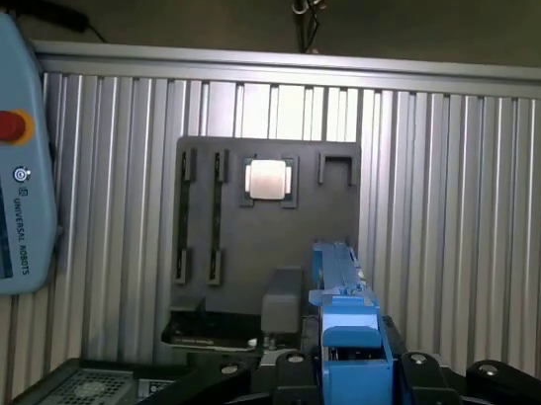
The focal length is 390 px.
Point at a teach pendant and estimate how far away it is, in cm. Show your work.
Location: (15, 183)
Endpoints: (28, 48), (28, 291)
Span in the image = 291 - 48 = 243 px
Physical span: about 25.3 cm
Depth = focal length * physical span / span in the image = 390 * 25.3 / 243 = 40.6 cm
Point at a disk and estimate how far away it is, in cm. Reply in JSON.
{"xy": [341, 314], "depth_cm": 10.9}
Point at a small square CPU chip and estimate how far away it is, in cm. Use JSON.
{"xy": [268, 179], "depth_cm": 41.9}
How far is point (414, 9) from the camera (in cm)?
129.2
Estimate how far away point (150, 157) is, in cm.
44.0
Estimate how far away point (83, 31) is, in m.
1.259
